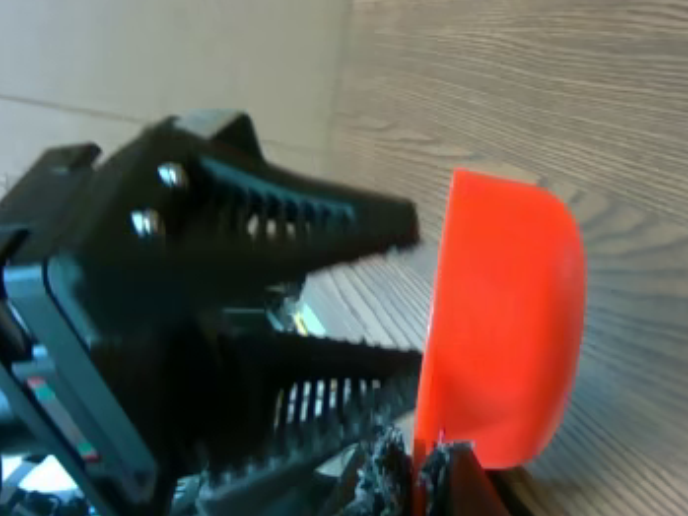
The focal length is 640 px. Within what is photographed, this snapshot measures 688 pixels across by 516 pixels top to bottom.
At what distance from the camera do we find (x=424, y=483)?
79 millimetres

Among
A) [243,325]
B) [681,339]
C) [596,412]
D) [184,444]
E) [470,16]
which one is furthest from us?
[470,16]

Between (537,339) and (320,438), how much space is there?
0.317ft

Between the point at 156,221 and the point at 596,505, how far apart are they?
304 millimetres

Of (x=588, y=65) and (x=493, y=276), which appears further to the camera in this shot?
(x=588, y=65)

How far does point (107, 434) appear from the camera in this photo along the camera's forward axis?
164 millimetres

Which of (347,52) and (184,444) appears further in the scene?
(347,52)

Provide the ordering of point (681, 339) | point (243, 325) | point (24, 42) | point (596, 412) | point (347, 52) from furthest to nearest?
point (347, 52)
point (24, 42)
point (596, 412)
point (681, 339)
point (243, 325)

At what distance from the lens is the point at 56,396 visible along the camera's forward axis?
15.8 centimetres

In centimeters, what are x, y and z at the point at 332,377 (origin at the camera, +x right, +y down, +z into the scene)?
(-0.3, 3.8, 20.6)

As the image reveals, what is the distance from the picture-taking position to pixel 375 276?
649mm

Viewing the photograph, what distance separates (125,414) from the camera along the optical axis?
0.159 m

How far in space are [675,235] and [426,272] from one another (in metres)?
0.265

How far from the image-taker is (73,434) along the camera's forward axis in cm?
16.6

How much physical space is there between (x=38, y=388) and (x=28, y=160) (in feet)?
2.060

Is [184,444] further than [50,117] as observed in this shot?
No

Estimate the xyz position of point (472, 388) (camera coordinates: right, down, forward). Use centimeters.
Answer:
(2.2, 2.2, 10.6)

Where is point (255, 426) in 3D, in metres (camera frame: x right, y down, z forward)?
(-0.025, 0.050, 0.196)

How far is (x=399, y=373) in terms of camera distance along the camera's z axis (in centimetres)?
20.0

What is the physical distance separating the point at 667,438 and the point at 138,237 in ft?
0.894

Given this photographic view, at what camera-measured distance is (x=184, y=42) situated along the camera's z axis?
0.730m

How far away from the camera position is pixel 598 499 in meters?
0.341
